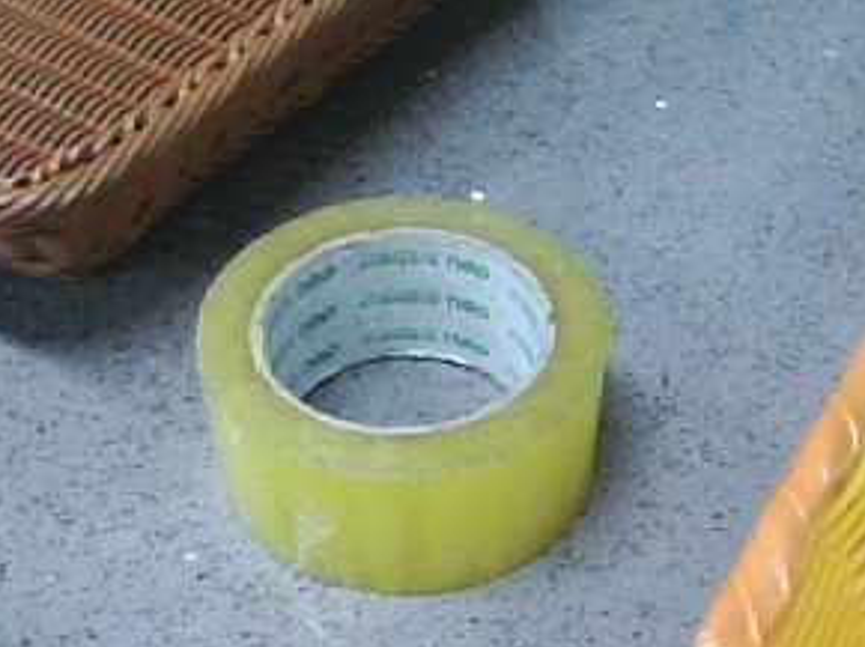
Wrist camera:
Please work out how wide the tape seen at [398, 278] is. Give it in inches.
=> 4.0 inches
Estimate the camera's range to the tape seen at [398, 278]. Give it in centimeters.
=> 43.2 centimeters
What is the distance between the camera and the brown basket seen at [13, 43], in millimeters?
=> 549 millimeters
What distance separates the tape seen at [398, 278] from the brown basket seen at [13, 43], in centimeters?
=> 21.3 centimeters
